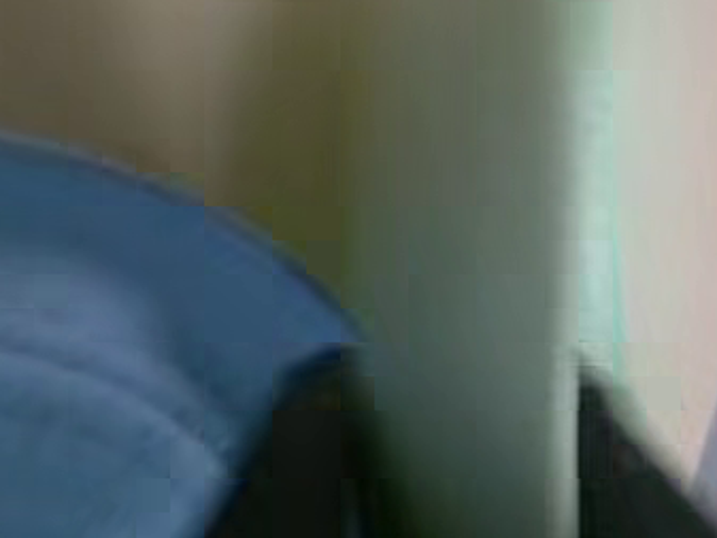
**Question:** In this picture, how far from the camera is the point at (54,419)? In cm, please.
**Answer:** 11.7cm

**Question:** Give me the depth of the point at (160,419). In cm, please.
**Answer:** 13.0cm

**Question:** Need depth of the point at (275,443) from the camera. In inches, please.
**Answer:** 2.8in

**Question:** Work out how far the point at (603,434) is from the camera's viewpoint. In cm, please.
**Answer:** 6.9cm

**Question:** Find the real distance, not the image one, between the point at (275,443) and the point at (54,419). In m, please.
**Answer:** 0.059m

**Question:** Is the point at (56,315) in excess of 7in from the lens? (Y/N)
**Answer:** N

